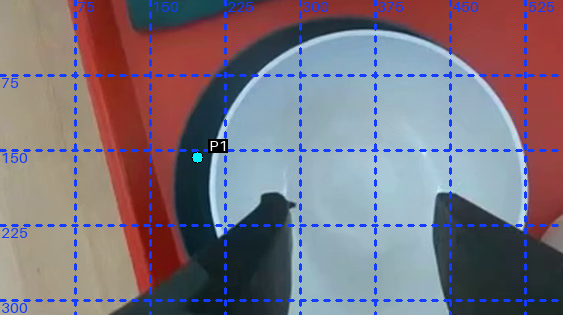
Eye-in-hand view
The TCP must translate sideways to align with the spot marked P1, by 7.4 cm left.
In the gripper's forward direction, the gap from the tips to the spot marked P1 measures 18.1 cm.
